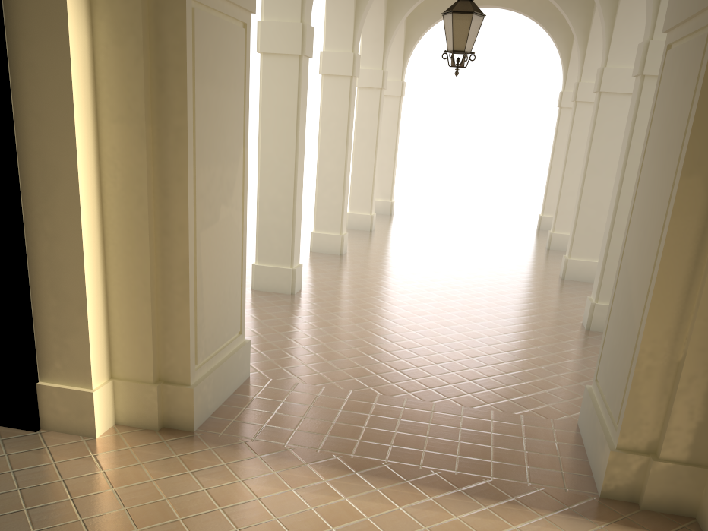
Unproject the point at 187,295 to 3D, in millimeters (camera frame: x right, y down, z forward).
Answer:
(-1403, 256, 5611)

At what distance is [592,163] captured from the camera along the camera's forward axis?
1337cm

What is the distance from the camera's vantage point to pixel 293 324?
9.28 meters

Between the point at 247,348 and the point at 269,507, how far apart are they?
8.53ft

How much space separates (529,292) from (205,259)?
7.93 metres

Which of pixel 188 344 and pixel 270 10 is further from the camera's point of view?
pixel 270 10

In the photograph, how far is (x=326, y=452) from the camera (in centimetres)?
560

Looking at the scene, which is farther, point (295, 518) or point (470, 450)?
point (470, 450)

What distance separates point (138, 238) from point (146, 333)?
2.62 feet

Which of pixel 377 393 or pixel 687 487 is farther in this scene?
pixel 377 393

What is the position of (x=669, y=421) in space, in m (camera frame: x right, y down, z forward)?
(2.38, 1.17, 4.93)

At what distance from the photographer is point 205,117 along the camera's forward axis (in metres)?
5.66

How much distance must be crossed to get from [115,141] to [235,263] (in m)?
1.73

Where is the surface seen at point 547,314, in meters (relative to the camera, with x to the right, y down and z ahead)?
(3.14, 0.80, 10.86)

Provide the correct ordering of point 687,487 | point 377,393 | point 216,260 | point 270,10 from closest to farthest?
point 687,487, point 216,260, point 377,393, point 270,10

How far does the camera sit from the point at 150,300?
5575mm

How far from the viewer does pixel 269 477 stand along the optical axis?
511cm

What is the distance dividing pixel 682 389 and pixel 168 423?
424 centimetres

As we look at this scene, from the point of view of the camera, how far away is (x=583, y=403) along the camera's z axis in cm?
652

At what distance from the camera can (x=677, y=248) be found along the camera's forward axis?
15.8 feet

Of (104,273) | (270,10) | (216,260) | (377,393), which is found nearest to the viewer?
(104,273)

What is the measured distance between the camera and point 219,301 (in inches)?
247

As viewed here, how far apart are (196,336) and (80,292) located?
1022 mm
